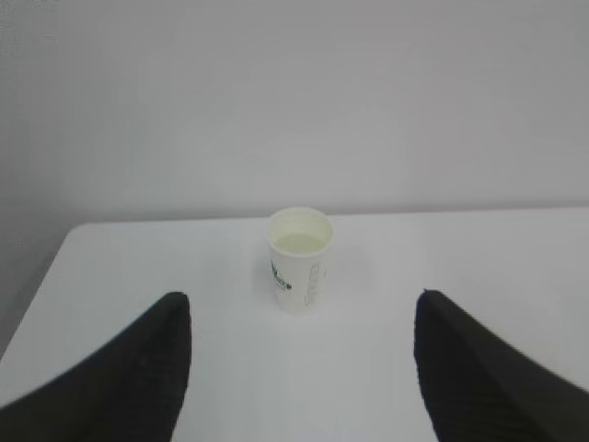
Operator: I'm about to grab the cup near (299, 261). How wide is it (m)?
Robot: I'd put it at 0.063 metres.
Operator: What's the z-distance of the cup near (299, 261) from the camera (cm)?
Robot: I'd say 50.5 centimetres.
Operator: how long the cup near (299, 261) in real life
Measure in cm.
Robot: About 12.9 centimetres.
